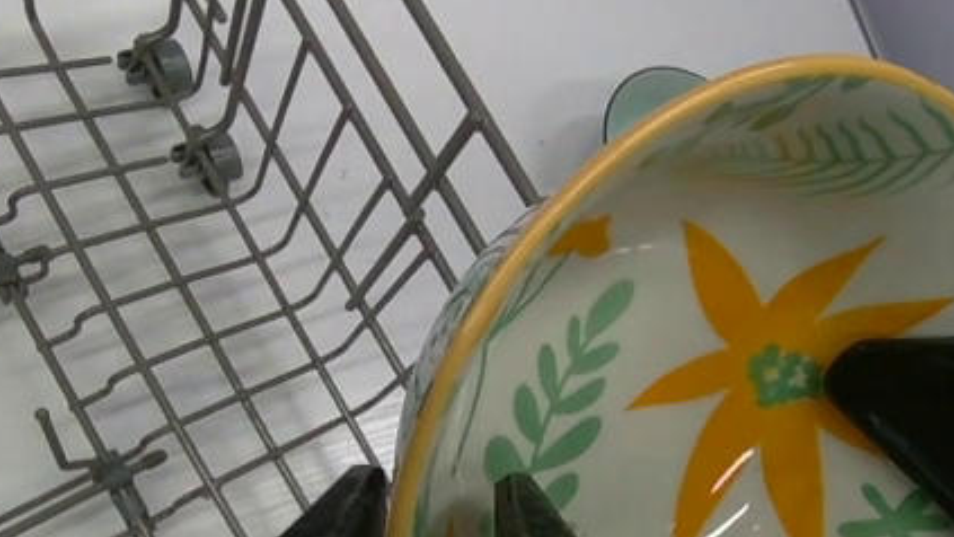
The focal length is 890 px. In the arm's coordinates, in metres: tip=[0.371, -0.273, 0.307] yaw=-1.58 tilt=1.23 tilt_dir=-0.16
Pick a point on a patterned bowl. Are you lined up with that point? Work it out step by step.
Patterned bowl: pixel (630, 353)
Spot straight below the gripper: (443, 483)
Offset right in the picture ≈ 0.032 m
Offset up in the picture ≈ 0.023 m
Picture right, in the arm's axes = (cos(yaw), sin(yaw)) = (cos(-1.58), sin(-1.58)) = (-0.009, -1.000)
Picture up, in the arm's axes = (-sin(yaw), cos(yaw)) = (1.000, -0.009)
Move = offset right · picture right + offset up · picture up = 0.032 · (-0.009, -1.000) + 0.023 · (1.000, -0.009) = (0.023, -0.032) m
Target = tip + move = (0.371, -0.273) + (0.023, -0.032) = (0.394, -0.305) m
Length of the move = √(0.023² + (-0.032)²) = 0.039 m
Lined up (within 0.02 m)? 0.039 ≥ 0.02, so no
